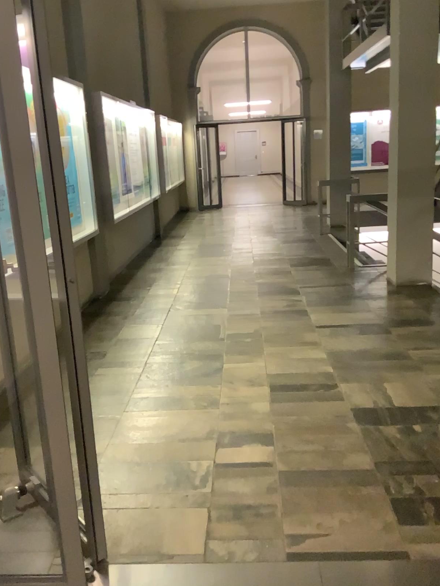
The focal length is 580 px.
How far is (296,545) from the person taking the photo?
2219mm

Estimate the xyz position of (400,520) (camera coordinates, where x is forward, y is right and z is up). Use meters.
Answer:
(2.34, 0.72, -0.91)

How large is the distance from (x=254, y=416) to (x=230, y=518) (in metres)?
0.95

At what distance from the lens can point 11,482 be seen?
2.52 meters

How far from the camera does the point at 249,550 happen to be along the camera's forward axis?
86.6 inches

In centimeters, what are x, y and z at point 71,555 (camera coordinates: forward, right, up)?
(208, -53, -94)

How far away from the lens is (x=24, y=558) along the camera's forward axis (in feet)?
7.23

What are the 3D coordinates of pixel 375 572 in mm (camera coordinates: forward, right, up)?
(2069, 546, -983)

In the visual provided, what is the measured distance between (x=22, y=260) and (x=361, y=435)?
2027mm

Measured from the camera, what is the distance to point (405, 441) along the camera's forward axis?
295 cm

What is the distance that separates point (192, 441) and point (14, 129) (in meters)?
1.94

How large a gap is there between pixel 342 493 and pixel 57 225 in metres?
1.66

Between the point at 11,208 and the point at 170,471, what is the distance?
1.58 metres

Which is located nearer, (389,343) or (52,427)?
(52,427)

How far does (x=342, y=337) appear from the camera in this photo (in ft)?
15.0

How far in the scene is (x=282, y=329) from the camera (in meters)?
4.82

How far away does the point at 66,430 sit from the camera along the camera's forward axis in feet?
6.43

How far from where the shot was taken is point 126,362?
14.1ft

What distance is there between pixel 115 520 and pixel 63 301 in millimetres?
1048
